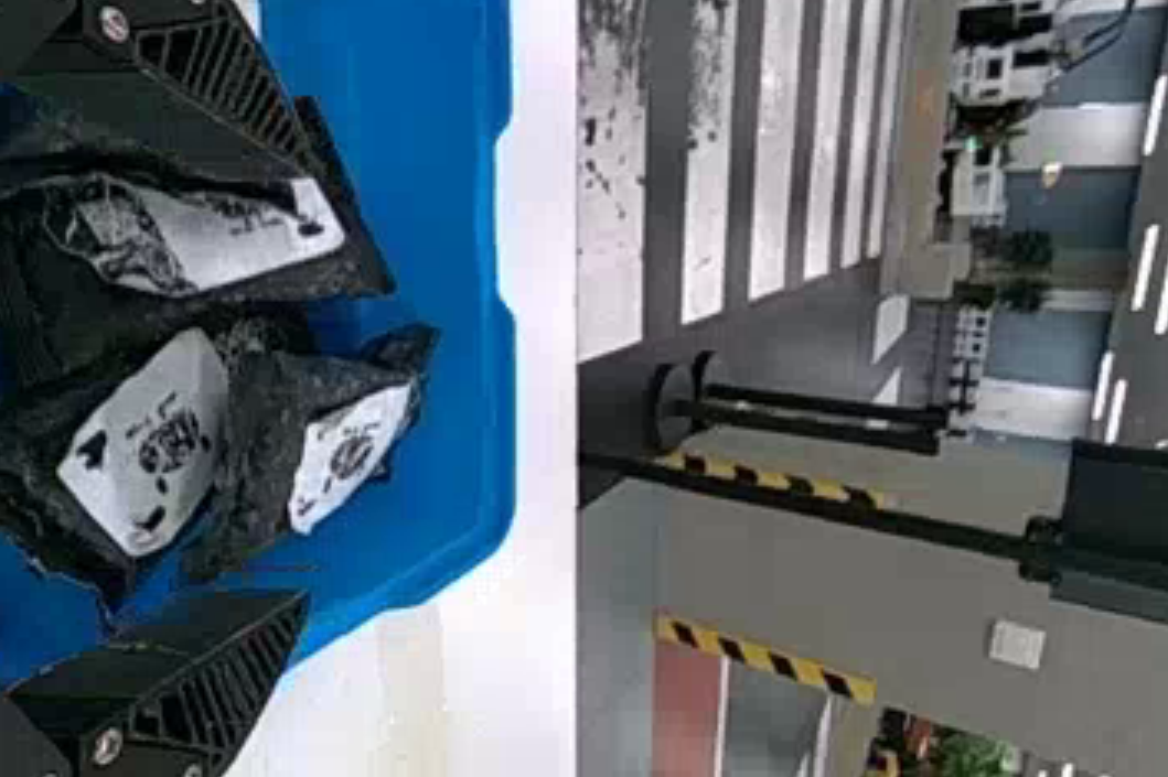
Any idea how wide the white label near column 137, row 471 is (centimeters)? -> 6.3 cm
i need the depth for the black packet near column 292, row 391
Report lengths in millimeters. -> 239 mm
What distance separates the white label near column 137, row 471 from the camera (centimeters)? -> 23.3 cm
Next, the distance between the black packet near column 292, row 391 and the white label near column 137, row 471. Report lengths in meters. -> 0.056 m
